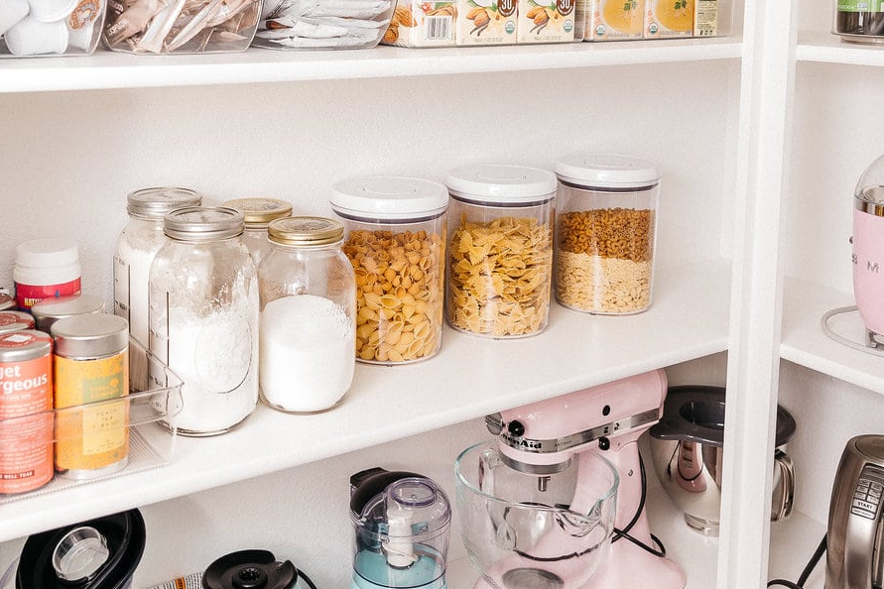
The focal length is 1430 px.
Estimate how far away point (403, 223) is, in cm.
172.0
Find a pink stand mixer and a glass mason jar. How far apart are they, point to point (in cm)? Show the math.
Pink stand mixer: pixel (566, 515), depth ≈ 185.0 cm
Glass mason jar: pixel (205, 317), depth ≈ 150.0 cm
Offset in the image plane ≈ 52.8 cm
Depth offset = 185.0 - 150.0 = 35.0 cm
Total distance = √(offset in the image plane² + depth offset²) = √(52.8² + 35.0²) = 63.3 cm
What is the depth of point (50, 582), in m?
1.484
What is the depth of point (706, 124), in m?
2.236
